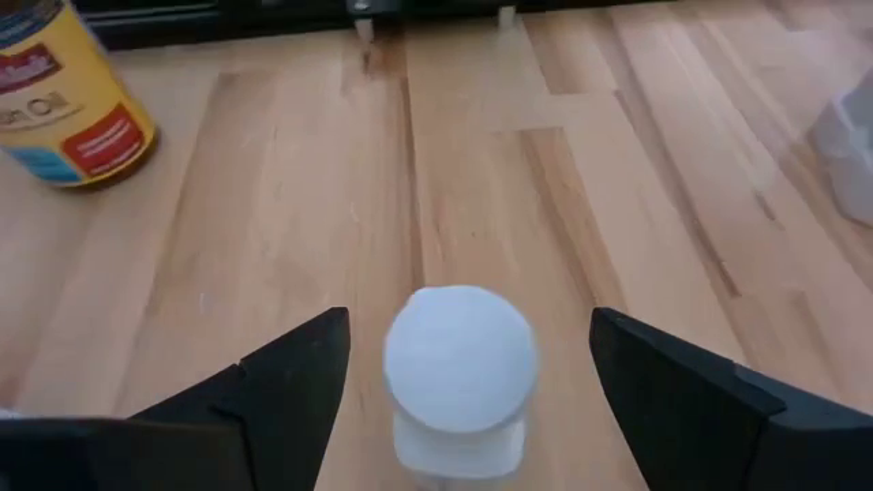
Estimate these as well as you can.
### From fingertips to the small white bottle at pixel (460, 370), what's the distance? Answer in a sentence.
The distance from the fingertips to the small white bottle at pixel (460, 370) is 0.5in.

